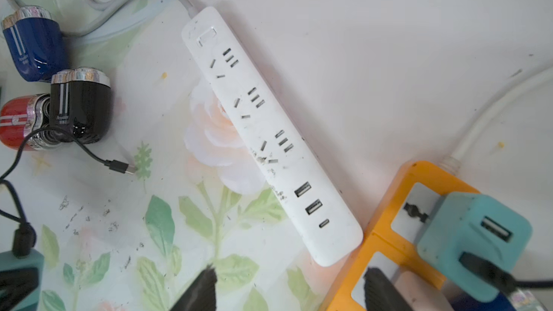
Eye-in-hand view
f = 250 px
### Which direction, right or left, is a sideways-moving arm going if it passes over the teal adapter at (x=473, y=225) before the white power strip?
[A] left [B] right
A

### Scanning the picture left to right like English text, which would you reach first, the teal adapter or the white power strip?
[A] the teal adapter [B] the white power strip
B

